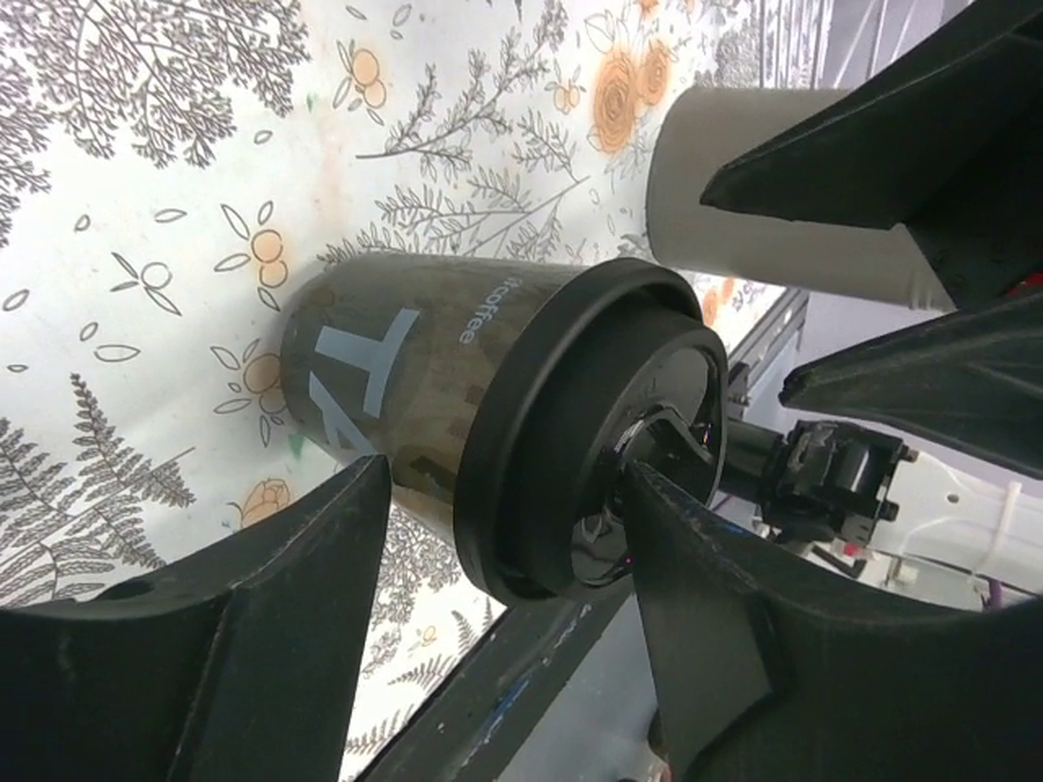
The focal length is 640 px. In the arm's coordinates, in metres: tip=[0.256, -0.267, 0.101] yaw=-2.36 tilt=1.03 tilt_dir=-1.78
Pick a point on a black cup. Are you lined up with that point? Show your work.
Black cup: pixel (509, 382)
Going straight down, the gripper lands at: (502, 474)
Gap right in the picture ≈ -0.008 m
Gap up in the picture ≈ 0.026 m
Picture right, in the arm's axes = (cos(yaw), sin(yaw)) = (cos(-2.36), sin(-2.36)) = (-0.710, -0.704)
Picture up, in the arm's axes = (-sin(yaw), cos(yaw)) = (0.704, -0.710)
Move = gap right × picture right + gap up × picture up = -0.008 × (-0.710, -0.704) + 0.026 × (0.704, -0.710) = (0.024, -0.013) m
Target = tip + move = (0.256, -0.267) + (0.024, -0.013) = (0.280, -0.280) m
Distance to move = √(0.024² + (-0.013)²) = 0.027 m
Lined up (within 0.02 m)? 0.027 ≥ 0.02, so no
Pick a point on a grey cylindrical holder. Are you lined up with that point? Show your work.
Grey cylindrical holder: pixel (714, 126)
Going straight down, the gripper lands at: (502, 474)
Gap right in the picture ≈ 0.248 m
Gap up in the picture ≈ 0.078 m
Picture right, in the arm's axes = (cos(yaw), sin(yaw)) = (cos(-2.36), sin(-2.36)) = (-0.710, -0.704)
Picture up, in the arm's axes = (-sin(yaw), cos(yaw)) = (0.704, -0.710)
Move = gap right × picture right + gap up × picture up = 0.248 × (-0.710, -0.704) + 0.078 × (0.704, -0.710) = (-0.121, -0.230) m
Target = tip + move = (0.256, -0.267) + (-0.121, -0.230) = (0.135, -0.497) m
Distance to move = √((-0.121)² + (-0.230)²) = 0.260 m
Lined up (within 0.02 m)? 0.260 ≥ 0.02, so no
